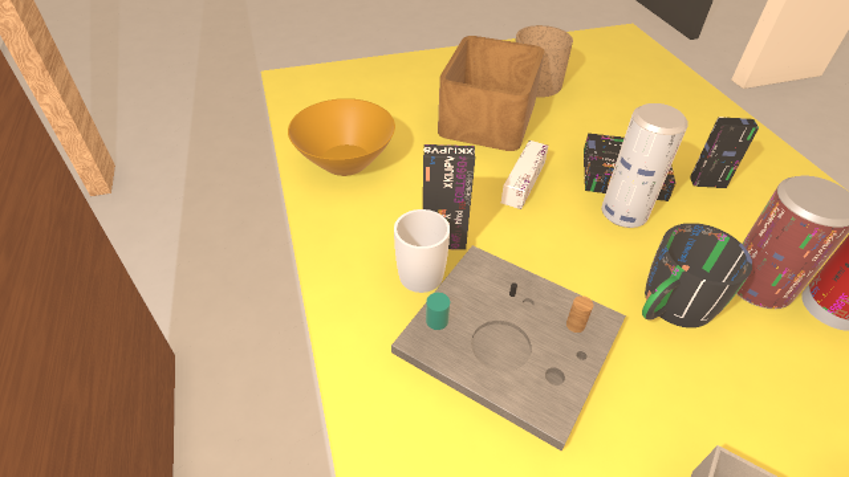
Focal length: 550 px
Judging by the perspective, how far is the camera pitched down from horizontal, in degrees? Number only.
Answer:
46
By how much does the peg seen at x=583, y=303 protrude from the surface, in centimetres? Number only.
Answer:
3.3
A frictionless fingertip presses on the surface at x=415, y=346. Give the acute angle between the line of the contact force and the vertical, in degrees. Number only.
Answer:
0
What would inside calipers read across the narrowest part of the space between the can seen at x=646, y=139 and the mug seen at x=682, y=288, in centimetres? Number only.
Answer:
6.3
